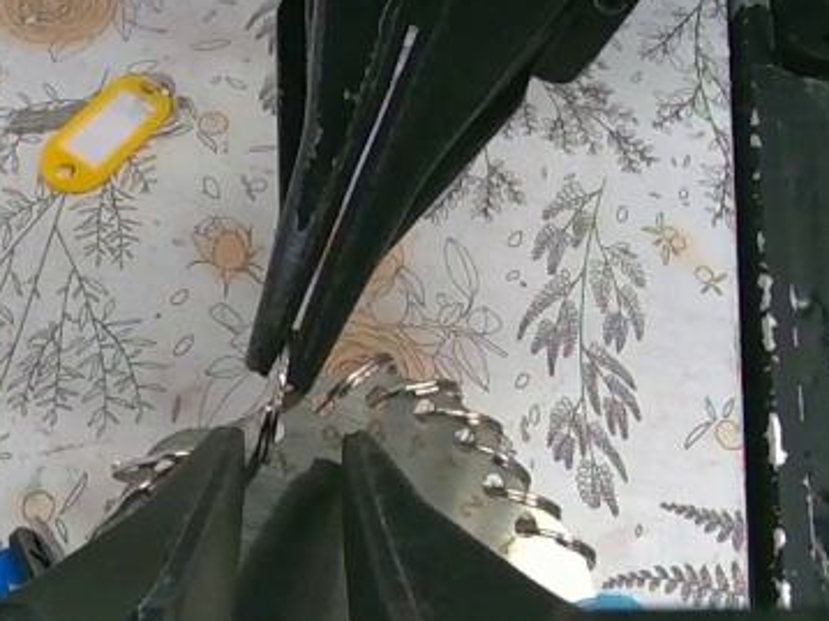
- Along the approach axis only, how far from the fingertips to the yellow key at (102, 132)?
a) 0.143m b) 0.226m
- a
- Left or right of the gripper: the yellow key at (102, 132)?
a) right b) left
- b
